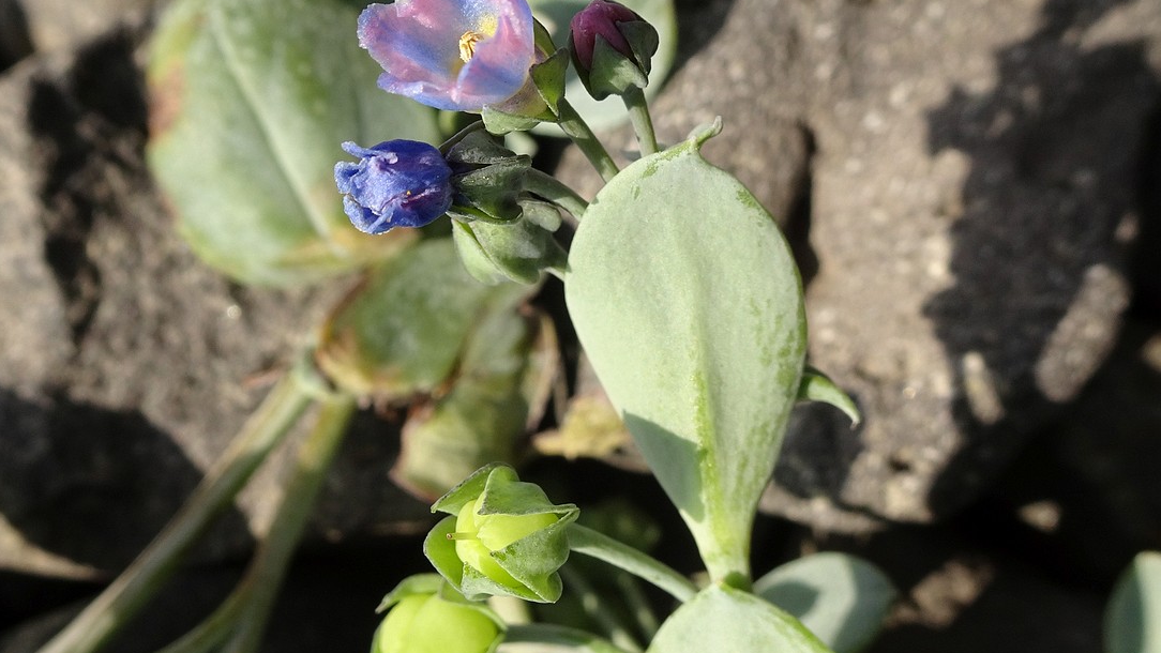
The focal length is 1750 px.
What's the range from the camera to the pink and blue petal?
=> Roughly 118 mm.
What's the range from the camera to the oval green leaf at (693,334)?
=> Roughly 120 mm.
What's the range from the camera to the thick green stem at (164,546)?
=> Roughly 156 mm.
What's the range from the camera to pixel (691,484)?
=> Roughly 123 mm.
What's the range from the camera to pixel (1072,59)?
=> Roughly 166 mm.
